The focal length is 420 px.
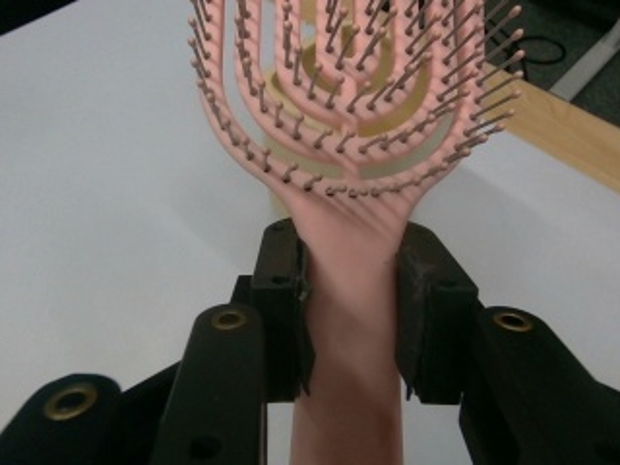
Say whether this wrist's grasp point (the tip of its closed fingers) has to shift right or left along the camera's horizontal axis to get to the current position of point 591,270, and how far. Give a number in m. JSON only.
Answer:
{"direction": "right", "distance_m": 0.181}

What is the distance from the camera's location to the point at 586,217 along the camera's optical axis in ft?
0.997

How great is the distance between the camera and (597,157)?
1.185 feet

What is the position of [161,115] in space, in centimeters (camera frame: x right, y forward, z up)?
(-12.3, 34.6, 9.7)

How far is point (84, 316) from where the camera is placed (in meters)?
0.255

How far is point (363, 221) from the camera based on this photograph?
85mm

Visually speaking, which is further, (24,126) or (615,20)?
(615,20)

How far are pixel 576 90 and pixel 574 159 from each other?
1133 millimetres

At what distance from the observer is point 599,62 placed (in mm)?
1328

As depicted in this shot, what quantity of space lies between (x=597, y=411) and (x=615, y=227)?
1.013 feet

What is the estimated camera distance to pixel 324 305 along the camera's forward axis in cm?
8.9

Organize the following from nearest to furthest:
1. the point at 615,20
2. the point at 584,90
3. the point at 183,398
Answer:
the point at 183,398 → the point at 584,90 → the point at 615,20

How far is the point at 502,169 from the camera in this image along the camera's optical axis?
0.326m

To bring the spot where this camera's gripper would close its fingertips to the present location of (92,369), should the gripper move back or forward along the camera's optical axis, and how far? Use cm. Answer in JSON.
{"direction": "forward", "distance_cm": 12.7}

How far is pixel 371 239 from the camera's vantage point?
8.6 cm

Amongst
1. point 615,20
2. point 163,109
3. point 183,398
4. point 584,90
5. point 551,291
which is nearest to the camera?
point 183,398

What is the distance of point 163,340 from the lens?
25.0cm

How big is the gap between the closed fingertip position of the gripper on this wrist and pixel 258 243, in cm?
17.8

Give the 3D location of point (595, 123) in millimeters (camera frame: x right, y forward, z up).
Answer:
(260, 384, 99)

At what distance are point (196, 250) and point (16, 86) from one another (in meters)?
0.240

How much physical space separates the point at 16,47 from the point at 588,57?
1555 millimetres

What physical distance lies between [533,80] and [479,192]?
1.256 m

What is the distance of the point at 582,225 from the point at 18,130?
1.432ft

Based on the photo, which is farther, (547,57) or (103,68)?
(547,57)

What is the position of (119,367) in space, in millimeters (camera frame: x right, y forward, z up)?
(-110, 240, -78)

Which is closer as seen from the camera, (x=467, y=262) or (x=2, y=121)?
(x=467, y=262)

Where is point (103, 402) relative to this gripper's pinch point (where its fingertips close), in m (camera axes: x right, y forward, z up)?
(-0.035, -0.057, -0.016)
